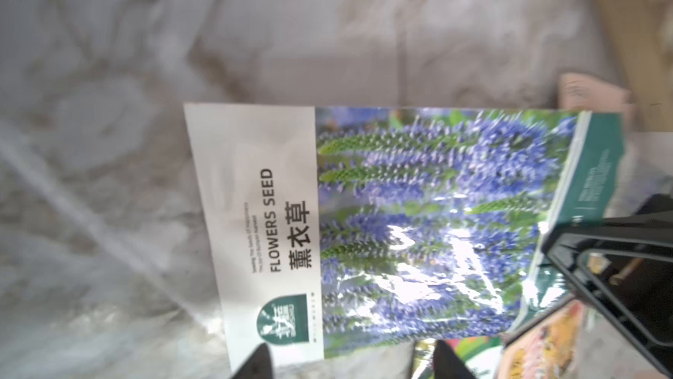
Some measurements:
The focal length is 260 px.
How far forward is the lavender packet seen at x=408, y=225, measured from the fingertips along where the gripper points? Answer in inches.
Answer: Approx. 1.5in.
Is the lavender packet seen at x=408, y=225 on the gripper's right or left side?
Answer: Right.
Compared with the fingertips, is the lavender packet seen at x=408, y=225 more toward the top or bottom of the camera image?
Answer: Top.
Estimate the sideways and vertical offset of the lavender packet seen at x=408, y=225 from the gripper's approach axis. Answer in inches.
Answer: Right: 1.0in, then up: 1.2in.
